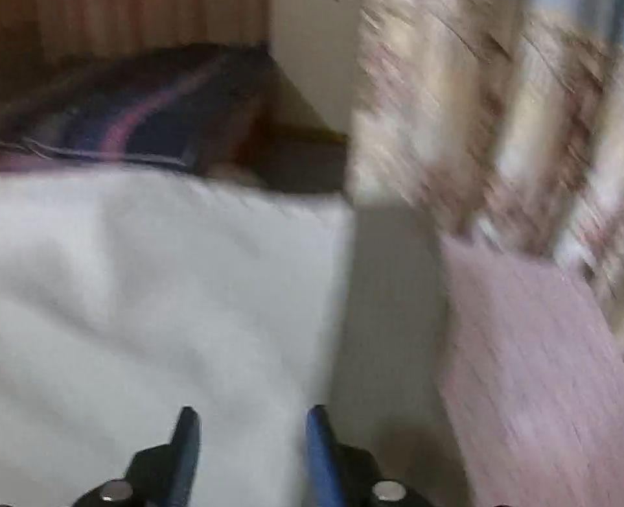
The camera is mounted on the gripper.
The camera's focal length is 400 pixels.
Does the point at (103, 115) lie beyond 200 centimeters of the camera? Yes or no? no
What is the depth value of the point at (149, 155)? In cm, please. 114.0 centimeters
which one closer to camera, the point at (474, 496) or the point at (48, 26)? the point at (474, 496)
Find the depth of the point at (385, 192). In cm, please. 42.4 centimeters
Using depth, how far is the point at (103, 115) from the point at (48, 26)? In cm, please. 253.7 centimeters
